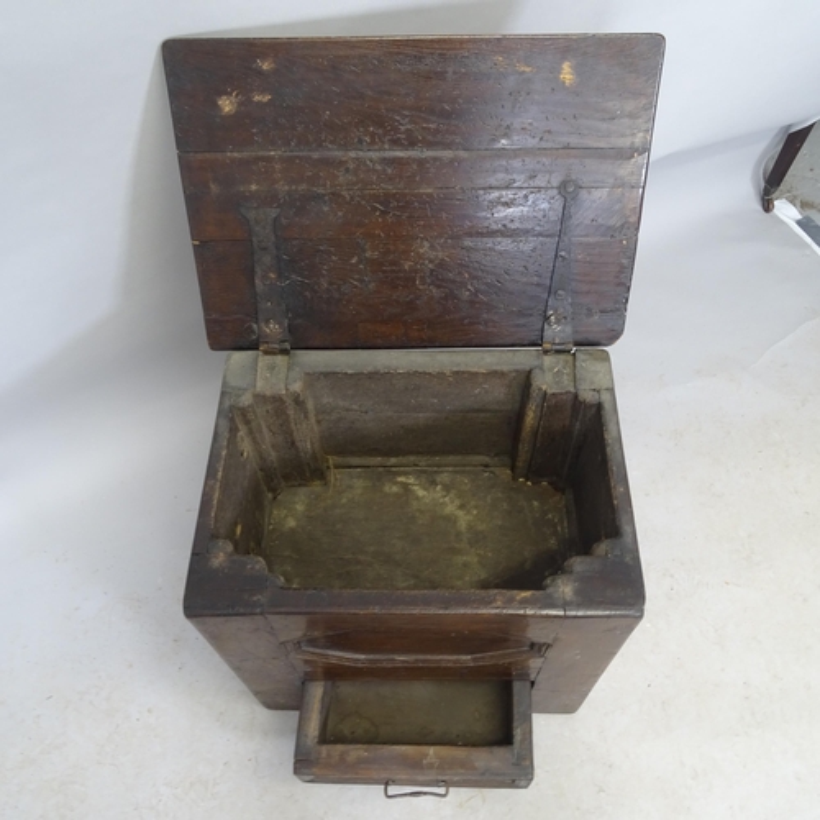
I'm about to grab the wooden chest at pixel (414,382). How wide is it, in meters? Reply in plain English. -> From the image, the width of the wooden chest at pixel (414,382) is estimated at 0.41 m.
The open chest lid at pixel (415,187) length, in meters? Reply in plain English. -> At full length, the open chest lid at pixel (415,187) measures close to 0.47 m.
